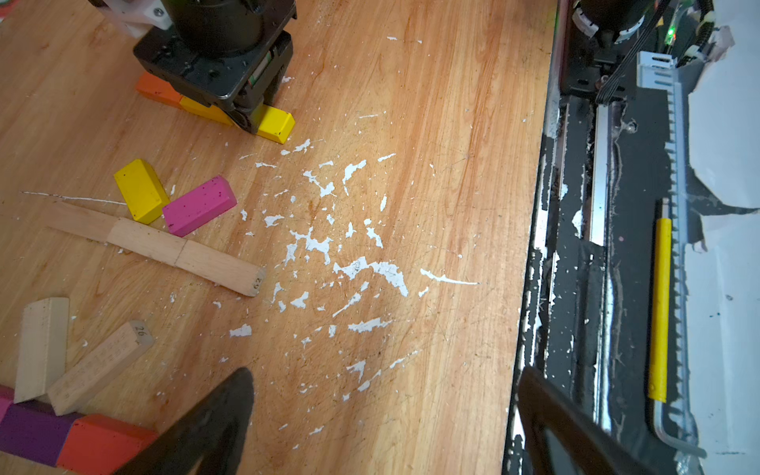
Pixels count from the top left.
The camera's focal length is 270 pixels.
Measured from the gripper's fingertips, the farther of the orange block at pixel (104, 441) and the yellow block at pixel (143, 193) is the yellow block.
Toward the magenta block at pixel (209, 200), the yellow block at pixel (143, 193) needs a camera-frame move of 2.7 inches to the right, 0.3 inches down and 0.3 inches back.
